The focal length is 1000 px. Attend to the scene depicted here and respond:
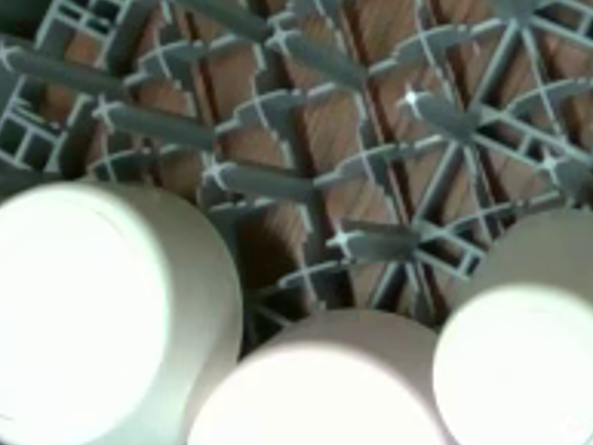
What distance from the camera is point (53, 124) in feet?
1.553

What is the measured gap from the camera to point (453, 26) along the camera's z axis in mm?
405

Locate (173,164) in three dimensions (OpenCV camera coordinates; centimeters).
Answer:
(-5.4, -2.6, 44.7)

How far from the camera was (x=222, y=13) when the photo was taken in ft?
1.407

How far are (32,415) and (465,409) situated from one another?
16.7 cm

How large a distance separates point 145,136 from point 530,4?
170 mm

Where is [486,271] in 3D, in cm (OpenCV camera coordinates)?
(5.8, 1.5, 30.1)

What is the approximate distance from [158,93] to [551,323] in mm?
243

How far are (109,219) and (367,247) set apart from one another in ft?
0.319

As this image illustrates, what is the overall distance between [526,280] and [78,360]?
16.9cm

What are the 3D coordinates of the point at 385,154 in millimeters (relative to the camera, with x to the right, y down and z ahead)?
(38, -28, 413)

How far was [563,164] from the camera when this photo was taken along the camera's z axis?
38.0cm

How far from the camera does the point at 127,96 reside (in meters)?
0.456

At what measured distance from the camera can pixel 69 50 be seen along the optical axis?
476 mm

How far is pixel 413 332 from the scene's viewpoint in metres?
0.360

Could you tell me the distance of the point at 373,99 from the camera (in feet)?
1.379

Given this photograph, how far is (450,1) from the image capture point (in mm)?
412
